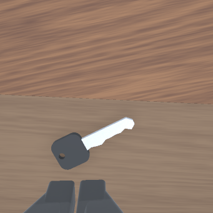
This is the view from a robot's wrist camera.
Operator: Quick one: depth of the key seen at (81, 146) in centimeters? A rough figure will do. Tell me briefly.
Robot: That's 17 cm.
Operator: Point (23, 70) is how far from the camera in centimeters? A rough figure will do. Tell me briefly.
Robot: Roughly 17 cm from the viewpoint.
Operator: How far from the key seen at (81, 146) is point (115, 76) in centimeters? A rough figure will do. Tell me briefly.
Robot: Around 5 cm.
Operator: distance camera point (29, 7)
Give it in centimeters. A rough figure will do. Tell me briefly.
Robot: It's about 16 cm away.
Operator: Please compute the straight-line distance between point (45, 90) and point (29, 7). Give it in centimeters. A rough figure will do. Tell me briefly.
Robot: Roughly 5 cm.
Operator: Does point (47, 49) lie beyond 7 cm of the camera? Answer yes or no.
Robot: yes
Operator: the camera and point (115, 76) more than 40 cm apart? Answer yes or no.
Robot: no
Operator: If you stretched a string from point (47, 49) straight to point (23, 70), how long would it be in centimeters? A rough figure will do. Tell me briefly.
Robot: Looks like 2 cm.
